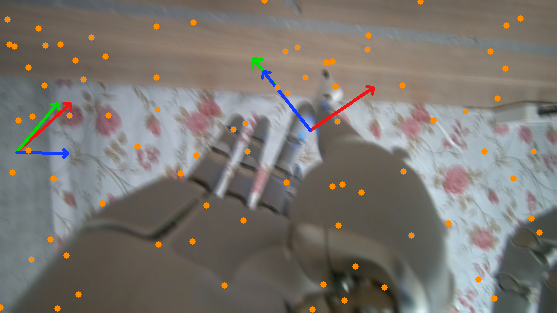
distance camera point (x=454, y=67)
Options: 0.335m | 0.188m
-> 0.335m
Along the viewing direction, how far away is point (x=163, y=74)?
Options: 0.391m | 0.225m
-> 0.391m
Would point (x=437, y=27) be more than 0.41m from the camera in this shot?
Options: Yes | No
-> No
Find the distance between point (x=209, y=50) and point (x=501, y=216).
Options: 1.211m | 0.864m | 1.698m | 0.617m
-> 0.864m
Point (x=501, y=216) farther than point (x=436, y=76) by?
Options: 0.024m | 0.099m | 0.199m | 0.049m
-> 0.199m
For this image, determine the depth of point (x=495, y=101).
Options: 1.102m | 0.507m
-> 0.507m
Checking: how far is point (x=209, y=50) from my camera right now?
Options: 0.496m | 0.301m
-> 0.301m
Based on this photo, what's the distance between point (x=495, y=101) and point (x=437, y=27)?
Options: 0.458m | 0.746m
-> 0.458m
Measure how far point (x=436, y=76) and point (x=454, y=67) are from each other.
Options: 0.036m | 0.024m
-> 0.036m
